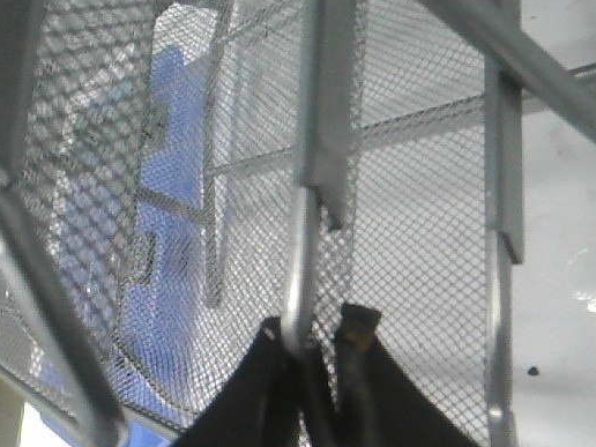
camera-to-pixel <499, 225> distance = 14 cm
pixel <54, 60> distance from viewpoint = 9 cm
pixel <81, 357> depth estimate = 9 cm
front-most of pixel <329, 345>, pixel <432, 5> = Pixel <329, 345>
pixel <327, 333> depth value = 10 cm
